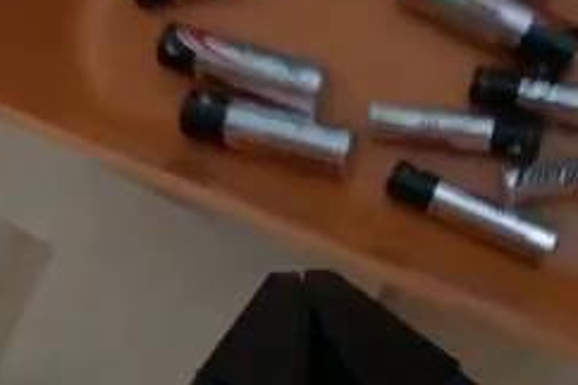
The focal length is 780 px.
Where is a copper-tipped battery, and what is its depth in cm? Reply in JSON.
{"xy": [419, 190], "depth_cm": 20.0}
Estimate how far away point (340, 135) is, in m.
0.206
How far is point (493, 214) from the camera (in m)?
0.195
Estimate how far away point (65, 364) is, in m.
0.231
